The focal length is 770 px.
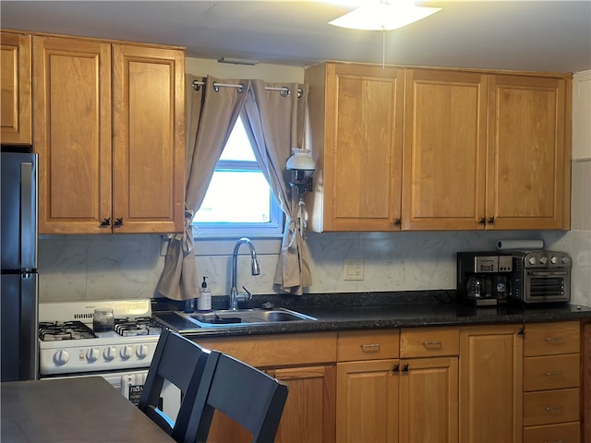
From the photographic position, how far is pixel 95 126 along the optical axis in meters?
3.44

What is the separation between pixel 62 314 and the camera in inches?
144

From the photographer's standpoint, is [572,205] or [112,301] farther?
[572,205]

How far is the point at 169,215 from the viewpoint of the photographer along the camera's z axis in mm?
3600

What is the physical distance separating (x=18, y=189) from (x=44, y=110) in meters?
0.47

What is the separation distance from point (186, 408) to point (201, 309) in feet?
6.42

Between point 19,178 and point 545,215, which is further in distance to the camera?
point 545,215

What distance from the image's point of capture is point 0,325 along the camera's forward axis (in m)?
3.01

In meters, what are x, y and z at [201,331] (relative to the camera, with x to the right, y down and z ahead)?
(-0.41, 0.49, 3.40)

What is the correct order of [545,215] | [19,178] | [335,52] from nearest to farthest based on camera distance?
[19,178]
[335,52]
[545,215]

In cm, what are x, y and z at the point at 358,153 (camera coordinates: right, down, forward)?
(33, -35, 398)

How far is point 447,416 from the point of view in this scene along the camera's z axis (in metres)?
3.90

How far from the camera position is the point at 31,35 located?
10.9 ft

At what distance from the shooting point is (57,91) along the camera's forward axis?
3.37 m

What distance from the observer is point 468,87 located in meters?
4.16

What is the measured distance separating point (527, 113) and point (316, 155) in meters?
1.25

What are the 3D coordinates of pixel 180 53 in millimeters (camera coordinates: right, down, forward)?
(-540, -792, 3604)

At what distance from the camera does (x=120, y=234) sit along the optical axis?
383cm

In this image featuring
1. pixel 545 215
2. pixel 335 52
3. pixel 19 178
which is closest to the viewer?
pixel 19 178

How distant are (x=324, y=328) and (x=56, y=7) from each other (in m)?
1.83

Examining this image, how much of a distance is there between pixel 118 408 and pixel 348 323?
1.76 m

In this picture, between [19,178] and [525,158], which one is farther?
[525,158]

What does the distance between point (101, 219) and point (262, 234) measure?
0.99 m
